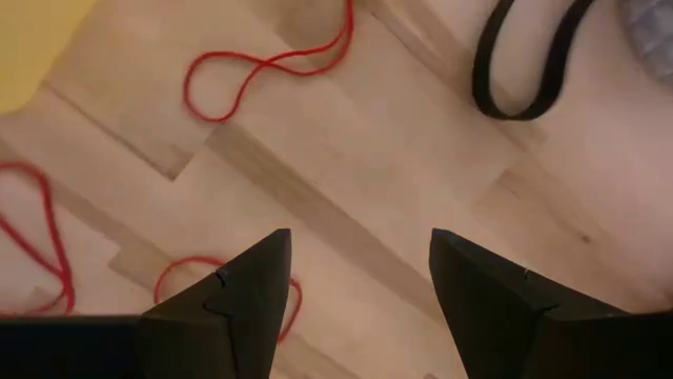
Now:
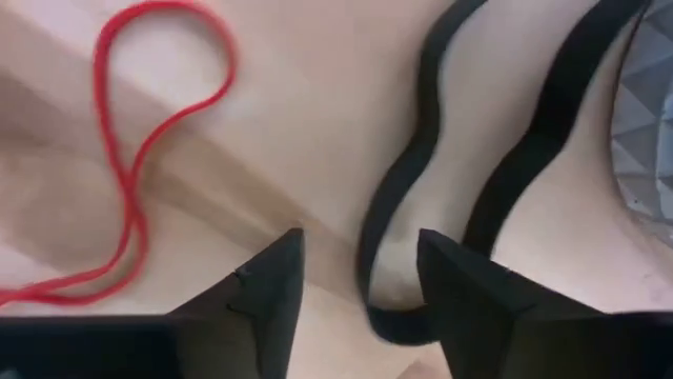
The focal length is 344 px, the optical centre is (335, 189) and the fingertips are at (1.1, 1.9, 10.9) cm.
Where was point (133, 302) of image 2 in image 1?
[332, 84]
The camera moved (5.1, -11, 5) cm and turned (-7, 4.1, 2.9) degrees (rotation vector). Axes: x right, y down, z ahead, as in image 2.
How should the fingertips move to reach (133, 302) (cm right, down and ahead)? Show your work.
Match in image 1: (332, 84)
Lens distortion: small
Without the rotation = (332, 84) rotated by (7, -4.1, -2.9) degrees = (300, 36)
Disparity in y = 36 − 302 = -266 px
Pixels from centre = 36 − 189 = -153 px
Depth = (focal length × move down − pixels from centre × move ahead) ÷ disparity = (344 × (-11) − (-153) × 5) ÷ (-266) = (-3784 − (-765)) ÷ (-266) = -3019 ÷ (-266) = 11.3 cm
Right of the camera = (x − centre x) × depth ÷ focal length = (133 − 335) × 11.3 ÷ 344 = -6.6 cm
Down from the camera = (y − centre y) × depth ÷ focal length = (302 − 189) × 11.3 ÷ 344 = 3.7 cm
From the fingertips = (right, down, depth) − fingertips = (-6.6, 3.7, 11.3) − (1.1, 1.9, 10.9) = (-7.7, 1.8, 0.4) cm
Between the fingers? no
